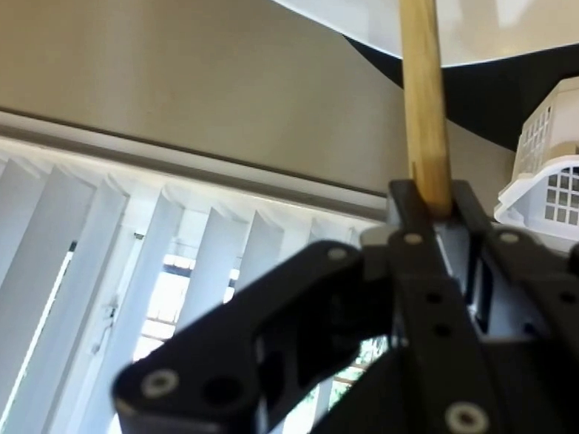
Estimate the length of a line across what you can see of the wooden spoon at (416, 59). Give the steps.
Real size ≈ 1.1 cm
Opposite edges: (402, 61), (440, 58)
Apparent size = √((440 − 402)² + (61 − 58)²) = 38 px
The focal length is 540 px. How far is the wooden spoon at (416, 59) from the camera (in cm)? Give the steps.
Depth = focal length × real size ÷ apparent size = 540 × 1.1 ÷ 38 = 15.6 cm
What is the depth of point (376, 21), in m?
0.299
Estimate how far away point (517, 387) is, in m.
0.085
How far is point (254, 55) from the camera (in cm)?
75.9
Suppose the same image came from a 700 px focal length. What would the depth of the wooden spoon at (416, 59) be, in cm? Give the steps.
Depth = focal length × real size ÷ apparent size = 700 × 1.1 ÷ 38 = 20.3 cm
